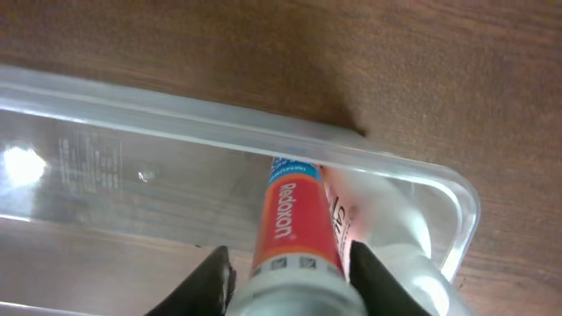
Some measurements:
After a 50 millimetres push forward along its pointing axis, is the end effector still shy of the container @ (135, 168)?

Yes

How far left/right must the TCP travel to sit in line with the container @ (135, 168) in millimeters? Use a full sentence.

To be in line with the container @ (135, 168), the fingertips should slide 103 millimetres to the left.

